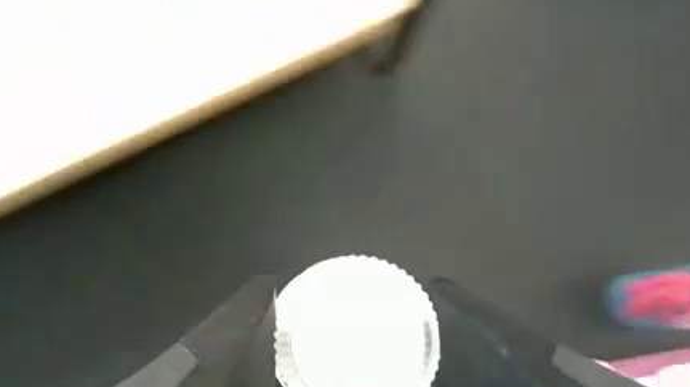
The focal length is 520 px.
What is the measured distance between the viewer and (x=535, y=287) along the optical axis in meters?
0.22

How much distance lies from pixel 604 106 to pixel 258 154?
0.16m

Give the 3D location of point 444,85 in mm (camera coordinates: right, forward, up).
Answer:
(43, 234, 47)

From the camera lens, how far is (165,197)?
202 millimetres

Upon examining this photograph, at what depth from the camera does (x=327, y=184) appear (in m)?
0.21

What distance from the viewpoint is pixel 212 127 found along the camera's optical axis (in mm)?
212

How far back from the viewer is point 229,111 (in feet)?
0.71

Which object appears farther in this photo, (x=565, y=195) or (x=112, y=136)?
(x=565, y=195)

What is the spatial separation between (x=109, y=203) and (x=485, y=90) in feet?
0.55

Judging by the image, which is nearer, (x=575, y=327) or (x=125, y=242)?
(x=125, y=242)

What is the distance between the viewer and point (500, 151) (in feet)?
0.76

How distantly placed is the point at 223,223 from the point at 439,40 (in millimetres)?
126

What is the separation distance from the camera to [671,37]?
25.9 cm

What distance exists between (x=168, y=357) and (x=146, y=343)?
5.30 inches

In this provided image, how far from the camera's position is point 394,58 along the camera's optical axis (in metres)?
0.22

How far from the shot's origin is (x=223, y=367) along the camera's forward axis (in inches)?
2.59

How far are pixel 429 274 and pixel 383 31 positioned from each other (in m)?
0.10

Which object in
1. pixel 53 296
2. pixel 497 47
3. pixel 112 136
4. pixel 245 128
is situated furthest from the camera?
pixel 497 47

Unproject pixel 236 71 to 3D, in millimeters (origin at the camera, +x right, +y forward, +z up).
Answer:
(-37, 172, 41)

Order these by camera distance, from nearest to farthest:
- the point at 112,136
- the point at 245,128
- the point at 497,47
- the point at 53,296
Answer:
the point at 112,136, the point at 53,296, the point at 245,128, the point at 497,47

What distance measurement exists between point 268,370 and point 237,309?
0.45 inches

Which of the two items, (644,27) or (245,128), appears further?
(644,27)

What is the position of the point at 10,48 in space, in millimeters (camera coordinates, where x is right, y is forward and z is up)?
(-109, 161, 47)
